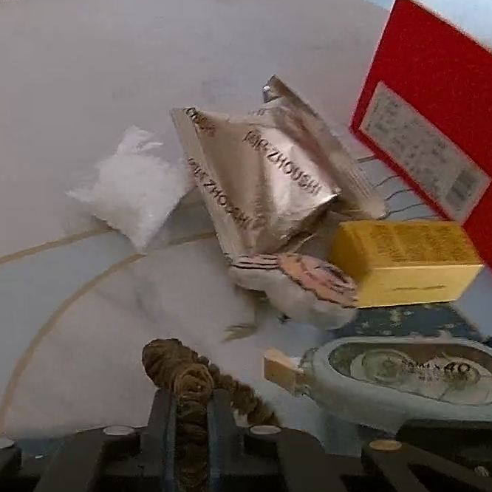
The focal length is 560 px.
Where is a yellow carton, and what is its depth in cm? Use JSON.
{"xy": [402, 264], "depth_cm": 24.0}
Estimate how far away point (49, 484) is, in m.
0.080
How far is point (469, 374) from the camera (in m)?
0.179
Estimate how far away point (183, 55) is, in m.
0.398
